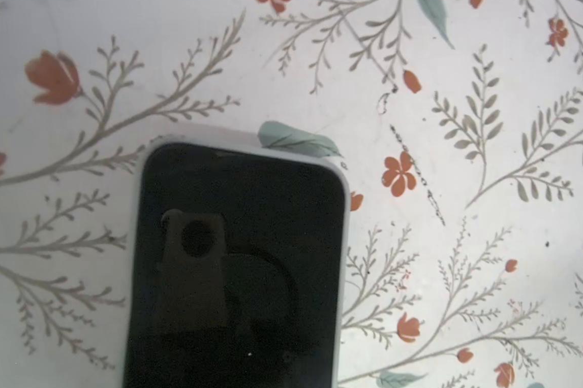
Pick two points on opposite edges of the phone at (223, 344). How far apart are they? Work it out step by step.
Physical span: about 6.8 cm
Endpoints: (127, 337), (336, 353)
Apparent span = sqrt((336 - 127)^2 + (353 - 337)^2) = 210 px
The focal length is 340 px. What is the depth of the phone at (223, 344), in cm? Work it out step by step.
Distance from the camera = focal length * physical span / apparent span = 340 * 6.8 / 210 = 11.0 cm
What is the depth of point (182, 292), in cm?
10.7
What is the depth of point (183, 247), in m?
0.106
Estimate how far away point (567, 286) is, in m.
0.158
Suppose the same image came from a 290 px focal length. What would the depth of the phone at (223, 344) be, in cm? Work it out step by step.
Distance from the camera = focal length * physical span / apparent span = 290 * 6.8 / 210 = 9.4 cm
